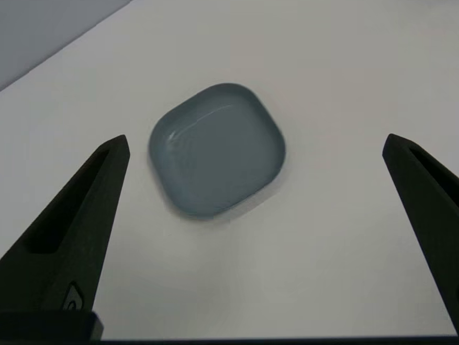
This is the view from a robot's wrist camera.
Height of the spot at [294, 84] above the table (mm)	0
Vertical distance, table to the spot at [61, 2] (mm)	58
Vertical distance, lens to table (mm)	334
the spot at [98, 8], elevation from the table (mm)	23
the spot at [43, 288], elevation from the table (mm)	277
